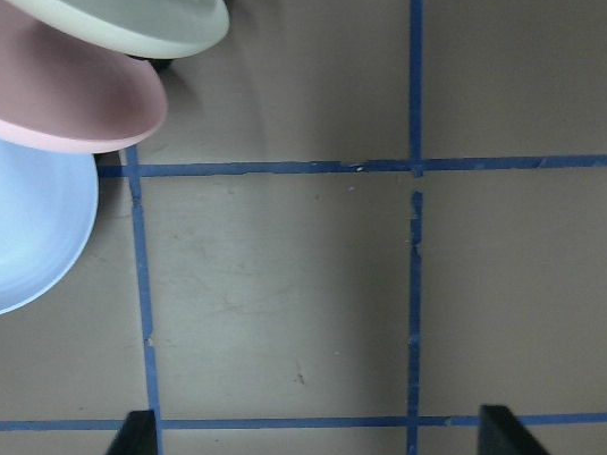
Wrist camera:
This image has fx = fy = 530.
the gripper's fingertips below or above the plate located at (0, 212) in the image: Below.
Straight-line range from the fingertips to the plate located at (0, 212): 346 millimetres.
